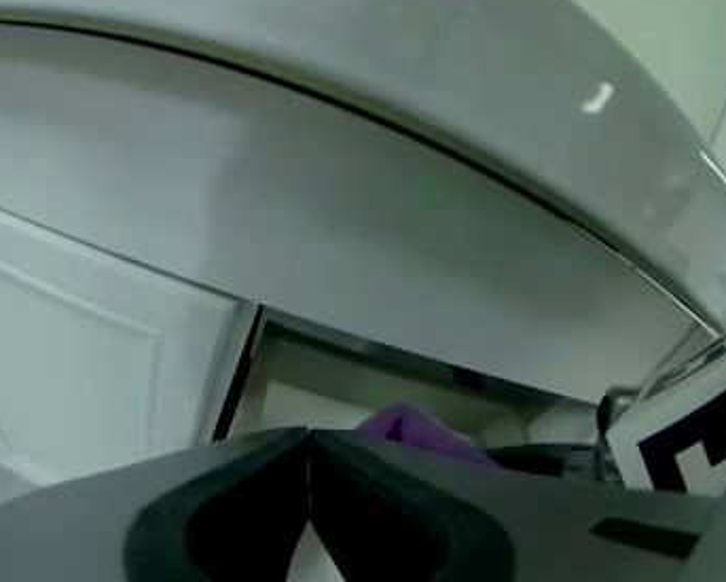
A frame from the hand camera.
1. As seen in the photo, which lies farther from the camera: point (142, 316) or point (566, 409)?
Point (566, 409)
2. How far back from the lens is point (568, 166) in metres?
0.080 m
3. I'd like the distance from the camera to point (407, 362). Give it in metres.
0.262 m
4. I'm checking: point (252, 375) further than 0.4 m from the camera?
No
5. Tell me how far it is between point (566, 409) and point (252, 375). Give it in metres.
0.263 m
6. What depth would a depth sensor at the camera report for point (265, 37) in metres?
0.057 m
7. Camera distance of point (115, 41) in metres?
0.069 m
8. how far between point (265, 37) and point (407, 362)
Give it in metres.
0.242 m
